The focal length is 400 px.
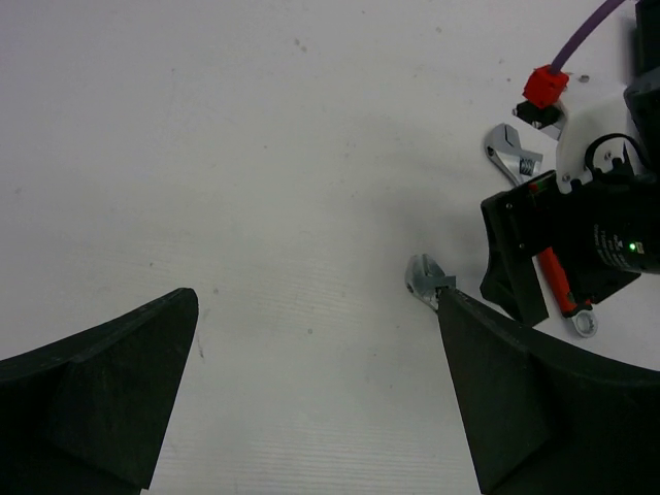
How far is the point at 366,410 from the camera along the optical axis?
0.36 m

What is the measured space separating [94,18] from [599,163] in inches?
18.70

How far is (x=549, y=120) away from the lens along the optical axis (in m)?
0.26

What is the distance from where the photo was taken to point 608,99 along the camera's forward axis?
0.24 metres

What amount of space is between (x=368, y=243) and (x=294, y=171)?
10.4cm

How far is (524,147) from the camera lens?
0.48 m

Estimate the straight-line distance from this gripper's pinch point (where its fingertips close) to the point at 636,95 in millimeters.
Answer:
182

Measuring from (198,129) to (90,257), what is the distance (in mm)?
156

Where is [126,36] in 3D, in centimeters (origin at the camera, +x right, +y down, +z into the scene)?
(-21.0, -22.1, 40.6)

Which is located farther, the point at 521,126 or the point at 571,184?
the point at 521,126

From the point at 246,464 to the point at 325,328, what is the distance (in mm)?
131

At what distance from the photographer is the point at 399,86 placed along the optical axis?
1.513ft

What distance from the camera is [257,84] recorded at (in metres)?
0.42

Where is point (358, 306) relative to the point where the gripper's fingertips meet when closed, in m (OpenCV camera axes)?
(0.031, 0.035, 0.236)

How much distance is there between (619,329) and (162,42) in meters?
0.58

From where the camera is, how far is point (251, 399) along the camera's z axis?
345 mm

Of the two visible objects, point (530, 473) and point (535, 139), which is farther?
point (535, 139)

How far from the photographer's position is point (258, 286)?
0.37 metres

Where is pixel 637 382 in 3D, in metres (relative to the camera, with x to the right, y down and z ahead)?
(0.046, 0.019, 0.060)

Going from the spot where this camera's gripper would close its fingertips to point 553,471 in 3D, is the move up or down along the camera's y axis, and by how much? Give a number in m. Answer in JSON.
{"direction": "down", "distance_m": 0.025}

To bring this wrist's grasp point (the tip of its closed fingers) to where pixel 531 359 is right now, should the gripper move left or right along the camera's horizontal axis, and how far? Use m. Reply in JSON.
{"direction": "right", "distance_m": 0.047}

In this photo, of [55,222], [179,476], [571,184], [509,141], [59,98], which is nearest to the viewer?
[571,184]

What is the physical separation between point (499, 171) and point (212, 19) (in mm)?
360

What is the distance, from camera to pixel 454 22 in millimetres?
505

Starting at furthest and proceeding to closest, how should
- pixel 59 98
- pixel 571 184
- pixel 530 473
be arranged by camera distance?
pixel 59 98 → pixel 571 184 → pixel 530 473

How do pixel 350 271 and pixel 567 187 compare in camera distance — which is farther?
pixel 350 271

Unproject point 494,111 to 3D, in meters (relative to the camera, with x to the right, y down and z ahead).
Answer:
(0.195, -0.170, 0.481)
